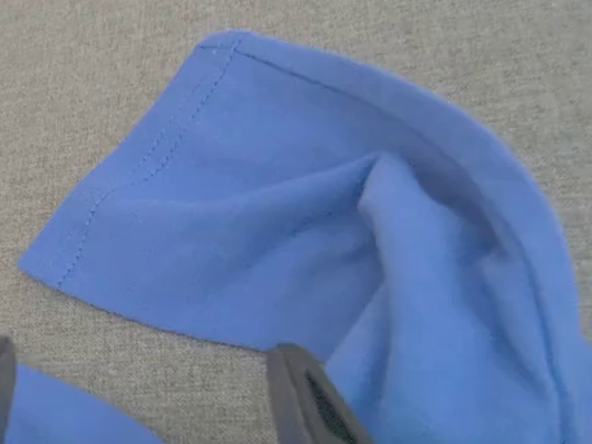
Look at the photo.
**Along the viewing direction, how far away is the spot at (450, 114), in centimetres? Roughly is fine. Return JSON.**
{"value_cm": 16}

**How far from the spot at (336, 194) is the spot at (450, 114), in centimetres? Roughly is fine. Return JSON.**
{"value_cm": 3}

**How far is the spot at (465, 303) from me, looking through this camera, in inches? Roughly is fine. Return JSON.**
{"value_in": 5}

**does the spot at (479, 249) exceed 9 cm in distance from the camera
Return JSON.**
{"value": true}

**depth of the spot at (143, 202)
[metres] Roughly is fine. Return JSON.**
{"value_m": 0.18}

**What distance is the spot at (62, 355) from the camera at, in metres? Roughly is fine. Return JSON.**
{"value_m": 0.17}

